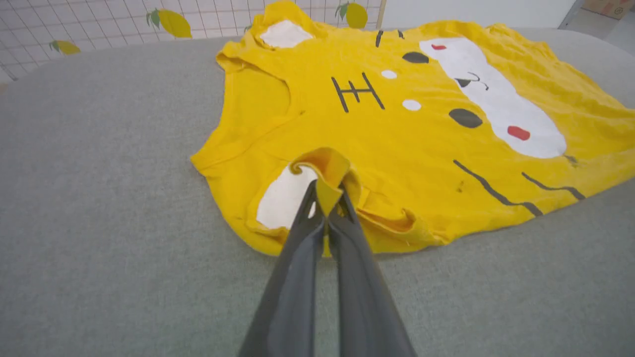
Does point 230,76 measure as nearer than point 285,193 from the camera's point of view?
No

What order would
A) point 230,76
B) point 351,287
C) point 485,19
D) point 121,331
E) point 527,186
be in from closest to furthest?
point 351,287
point 121,331
point 527,186
point 230,76
point 485,19

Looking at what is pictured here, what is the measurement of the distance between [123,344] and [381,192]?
17.8 cm

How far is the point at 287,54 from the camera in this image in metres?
0.30

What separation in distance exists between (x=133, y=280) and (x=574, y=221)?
31.7 cm

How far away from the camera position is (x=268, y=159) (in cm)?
19.3

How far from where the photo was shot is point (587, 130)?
234 millimetres

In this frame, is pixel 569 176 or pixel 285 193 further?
pixel 569 176

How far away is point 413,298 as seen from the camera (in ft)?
0.47

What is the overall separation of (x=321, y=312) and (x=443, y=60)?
32.0cm

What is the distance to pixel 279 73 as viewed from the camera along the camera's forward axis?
0.27 m

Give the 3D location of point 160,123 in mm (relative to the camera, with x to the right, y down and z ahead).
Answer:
(-146, -44, 224)

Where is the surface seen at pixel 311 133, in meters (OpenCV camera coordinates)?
(-0.004, -0.032, 0.213)

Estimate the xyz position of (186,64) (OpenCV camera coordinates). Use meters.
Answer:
(-0.162, -0.132, 0.297)

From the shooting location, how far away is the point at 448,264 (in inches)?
6.18

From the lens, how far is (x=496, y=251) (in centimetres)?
16.3

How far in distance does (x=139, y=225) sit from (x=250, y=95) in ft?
0.50

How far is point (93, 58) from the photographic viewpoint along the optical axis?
0.32 metres

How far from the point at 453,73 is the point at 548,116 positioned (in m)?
0.11

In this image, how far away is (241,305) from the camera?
14.0 centimetres

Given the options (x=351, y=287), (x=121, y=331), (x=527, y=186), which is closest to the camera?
(x=351, y=287)

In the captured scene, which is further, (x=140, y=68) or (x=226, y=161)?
(x=140, y=68)

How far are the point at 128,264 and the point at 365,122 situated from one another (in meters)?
0.21
